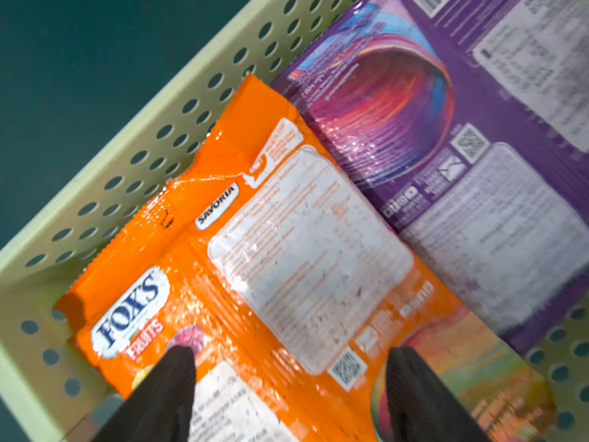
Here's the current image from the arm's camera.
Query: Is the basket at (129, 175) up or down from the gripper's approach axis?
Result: Up.
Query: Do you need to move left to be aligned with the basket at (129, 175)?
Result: Yes.
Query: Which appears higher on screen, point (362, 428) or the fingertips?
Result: The fingertips.
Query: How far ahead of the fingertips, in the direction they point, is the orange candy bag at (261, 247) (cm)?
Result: 4.7 cm.
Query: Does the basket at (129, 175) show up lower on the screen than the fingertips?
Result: No.
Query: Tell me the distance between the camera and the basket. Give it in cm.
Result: 13.9 cm.
